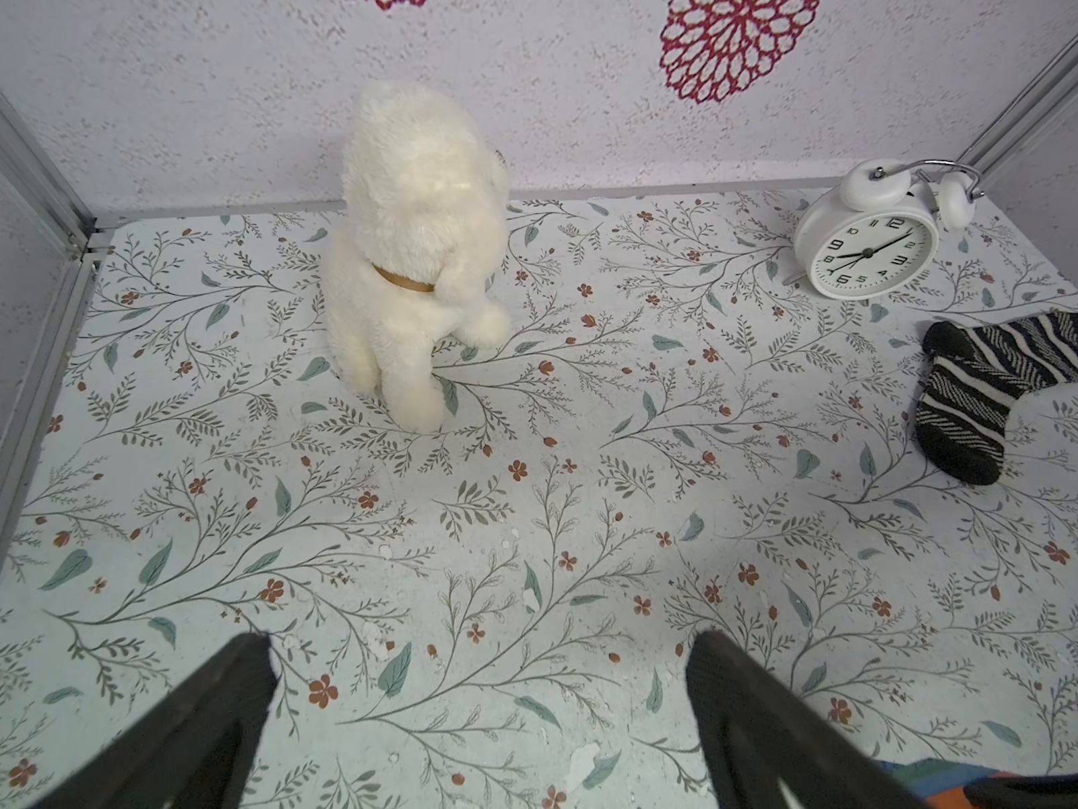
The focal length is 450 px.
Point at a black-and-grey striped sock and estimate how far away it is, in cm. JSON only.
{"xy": [991, 363], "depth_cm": 46.3}
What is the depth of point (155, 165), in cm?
48.4
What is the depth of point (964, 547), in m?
0.378
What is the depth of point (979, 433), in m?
0.425
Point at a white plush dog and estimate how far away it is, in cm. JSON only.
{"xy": [421, 240], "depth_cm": 26.7}
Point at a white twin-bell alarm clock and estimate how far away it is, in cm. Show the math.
Position in the image: (866, 240)
Endpoints: (847, 174), (926, 263)
Apparent span = sqrt((926 - 847)**2 + (263 - 174)**2) = 119 px
True span ~ 11.3 cm
Depth = focal length * true span / apparent span = 450 * 11.3 / 119 = 42.7 cm
